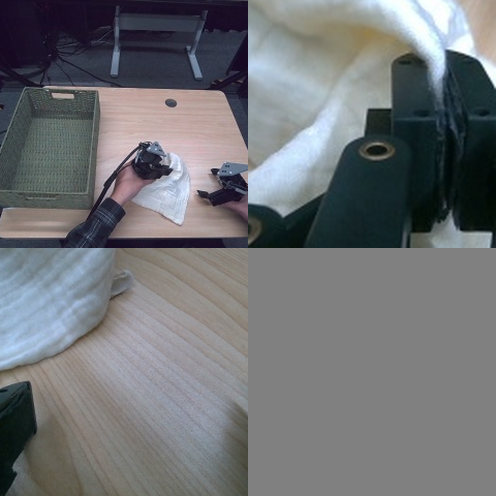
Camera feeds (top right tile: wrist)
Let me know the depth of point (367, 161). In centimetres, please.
That's 7.4 cm.
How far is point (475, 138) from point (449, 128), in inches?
About 0.4 in.
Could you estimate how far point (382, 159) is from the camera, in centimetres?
The depth is 7.4 cm.
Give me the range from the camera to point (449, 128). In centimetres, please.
Maybe 9.2 cm.
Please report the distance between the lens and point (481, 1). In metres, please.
I'd estimate 0.215 m.
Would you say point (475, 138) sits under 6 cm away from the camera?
No.
